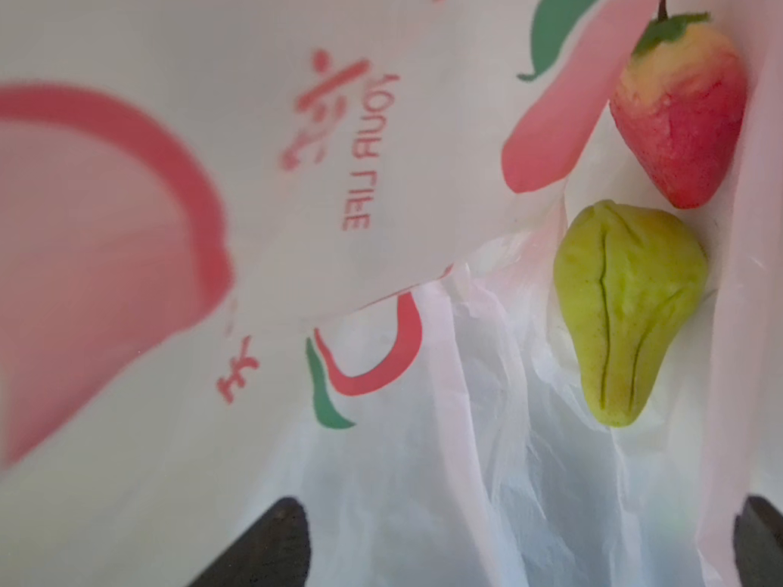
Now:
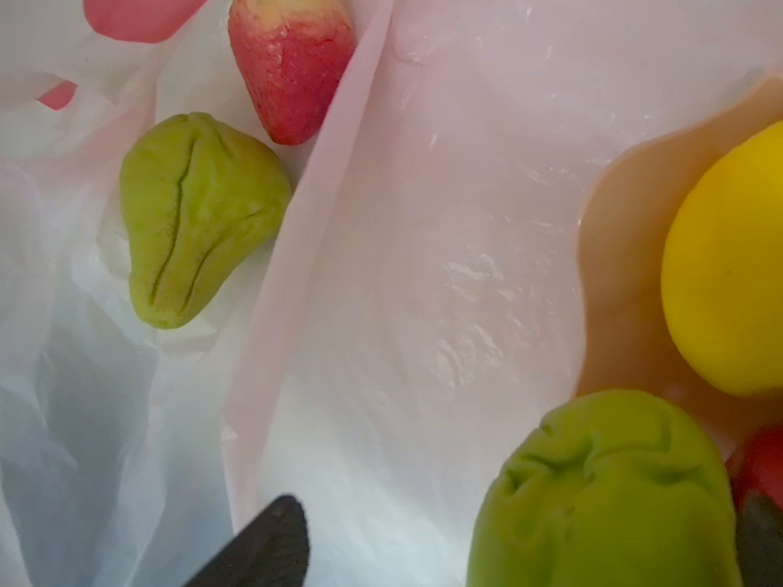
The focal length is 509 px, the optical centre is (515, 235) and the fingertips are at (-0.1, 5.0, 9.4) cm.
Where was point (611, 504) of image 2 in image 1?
out of view
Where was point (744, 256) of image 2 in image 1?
out of view
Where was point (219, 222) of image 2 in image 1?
[643, 312]
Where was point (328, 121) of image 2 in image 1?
[740, 171]
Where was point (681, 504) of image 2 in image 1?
out of view
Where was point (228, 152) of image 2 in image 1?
[635, 238]
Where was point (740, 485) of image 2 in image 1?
out of view
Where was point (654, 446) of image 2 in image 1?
out of view
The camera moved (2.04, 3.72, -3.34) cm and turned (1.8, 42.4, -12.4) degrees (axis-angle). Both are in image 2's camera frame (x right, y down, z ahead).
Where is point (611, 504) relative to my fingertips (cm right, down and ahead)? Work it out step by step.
In image 1: out of view, so can't triangulate
Depth by eye ≈ 10.1 cm
Right of the camera ≈ 1.9 cm
Down from the camera ≈ 5.0 cm
Offset = (right, down, depth) − fingertips = (1.9, 5.0, 10.1) − (-0.1, 5.0, 9.4) = (2.0, 0.0, 0.7) cm
Is that point where the fingertips would close? maybe
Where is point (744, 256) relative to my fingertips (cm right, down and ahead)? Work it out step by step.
In image 1: out of view, so can't triangulate
Depth by eye ≈ 12.5 cm
Right of the camera = (x − centre x) × depth / focal length = (744 − 515) × 12.5 / 509 = 5.6 cm
Down from the camera = (y − centre y) × depth / focal length = (256 − 235) × 12.5 / 509 = 0.5 cm
Offset = (right, down, depth) − fingertips = (5.6, 0.5, 12.5) − (-0.1, 5.0, 9.4) = (5.7, -4.5, 3.1) cm
Is that point where the fingertips would close? no
